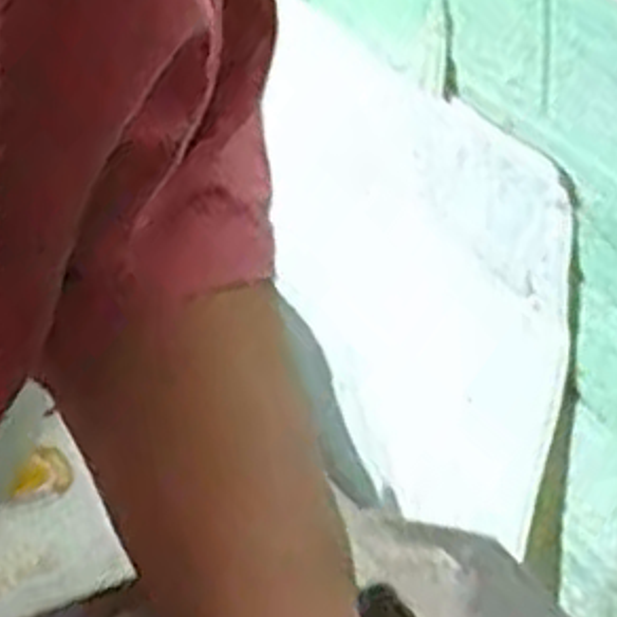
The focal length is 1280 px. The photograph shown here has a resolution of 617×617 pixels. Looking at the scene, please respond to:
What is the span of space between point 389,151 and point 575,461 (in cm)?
23.4

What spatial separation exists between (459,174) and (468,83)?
0.185 feet

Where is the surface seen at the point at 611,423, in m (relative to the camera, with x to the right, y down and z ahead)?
(0.161, 0.061, 0.687)

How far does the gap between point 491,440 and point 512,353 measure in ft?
0.212

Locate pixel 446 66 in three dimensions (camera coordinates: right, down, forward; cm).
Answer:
(8.2, -14.3, 75.3)

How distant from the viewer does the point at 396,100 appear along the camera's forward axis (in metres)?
0.808

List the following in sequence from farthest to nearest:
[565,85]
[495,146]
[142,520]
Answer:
[495,146], [565,85], [142,520]

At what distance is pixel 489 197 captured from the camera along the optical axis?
0.741m

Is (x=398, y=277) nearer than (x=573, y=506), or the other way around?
(x=573, y=506)

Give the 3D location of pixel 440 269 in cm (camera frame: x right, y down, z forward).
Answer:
(8.3, -2.5, 81.0)

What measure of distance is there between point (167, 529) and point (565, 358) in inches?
15.84

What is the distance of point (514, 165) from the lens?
0.704 metres

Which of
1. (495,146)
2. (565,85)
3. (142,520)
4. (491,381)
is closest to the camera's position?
(142,520)

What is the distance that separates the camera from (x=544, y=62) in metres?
0.662

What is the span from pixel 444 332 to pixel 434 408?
0.054 metres

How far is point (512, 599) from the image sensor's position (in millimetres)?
376

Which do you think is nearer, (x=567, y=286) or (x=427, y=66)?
(x=567, y=286)

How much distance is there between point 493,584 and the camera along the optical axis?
0.380 m

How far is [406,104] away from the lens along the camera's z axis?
0.798 m

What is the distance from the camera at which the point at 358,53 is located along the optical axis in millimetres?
841

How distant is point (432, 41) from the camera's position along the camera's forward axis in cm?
76.1

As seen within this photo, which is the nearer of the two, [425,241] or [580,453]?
[580,453]

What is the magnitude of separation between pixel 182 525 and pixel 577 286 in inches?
15.08
